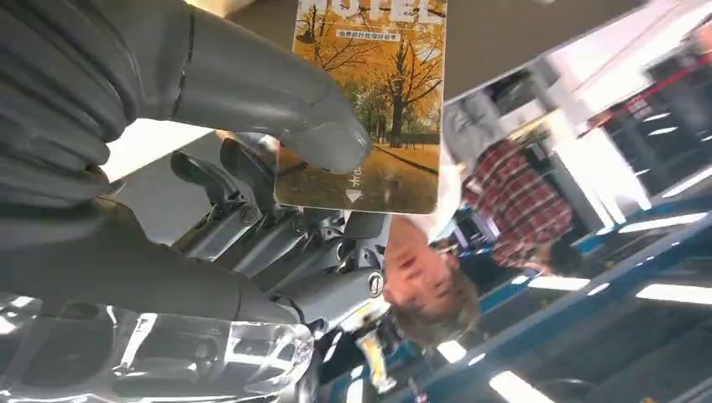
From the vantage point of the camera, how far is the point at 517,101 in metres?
2.716

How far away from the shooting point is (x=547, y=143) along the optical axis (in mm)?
2858

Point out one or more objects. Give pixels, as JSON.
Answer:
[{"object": "card", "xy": [369, 108]}]

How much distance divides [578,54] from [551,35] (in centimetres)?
30.3

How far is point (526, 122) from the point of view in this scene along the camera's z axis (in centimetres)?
267.1

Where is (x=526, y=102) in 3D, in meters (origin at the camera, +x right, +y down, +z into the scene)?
(1.269, -0.756, 2.697)

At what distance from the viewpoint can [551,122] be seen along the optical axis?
9.152ft

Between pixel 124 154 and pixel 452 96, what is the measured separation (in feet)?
1.645

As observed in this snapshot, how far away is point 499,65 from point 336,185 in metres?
0.263

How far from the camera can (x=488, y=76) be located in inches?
12.19

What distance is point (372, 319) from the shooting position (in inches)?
81.02

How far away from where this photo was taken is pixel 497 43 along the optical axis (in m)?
0.327

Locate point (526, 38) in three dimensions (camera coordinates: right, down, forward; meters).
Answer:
(0.153, -0.149, 0.324)

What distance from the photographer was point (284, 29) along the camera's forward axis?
0.380 meters
